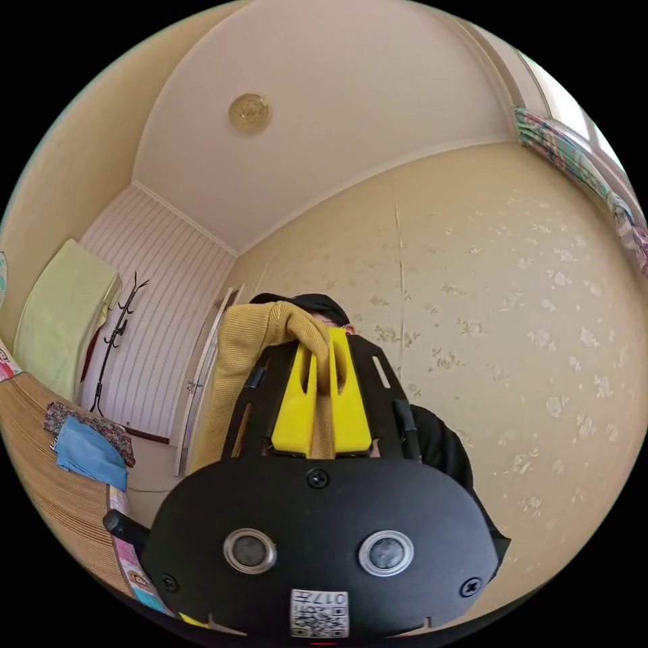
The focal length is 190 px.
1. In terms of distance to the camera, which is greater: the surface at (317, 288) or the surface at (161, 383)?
The surface at (161, 383)
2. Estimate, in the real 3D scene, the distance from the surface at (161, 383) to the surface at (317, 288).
Roughly 7.1 feet
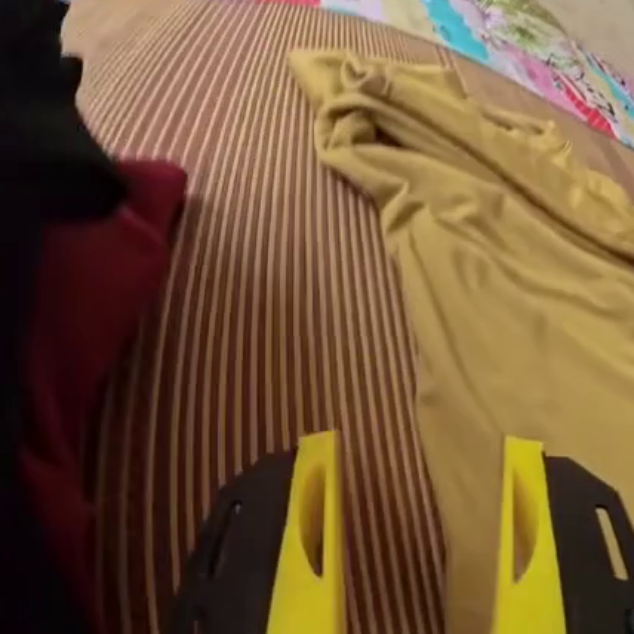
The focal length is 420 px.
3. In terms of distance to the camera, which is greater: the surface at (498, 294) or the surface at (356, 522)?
The surface at (498, 294)
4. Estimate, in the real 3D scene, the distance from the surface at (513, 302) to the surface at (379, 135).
Roughly 0.7 feet
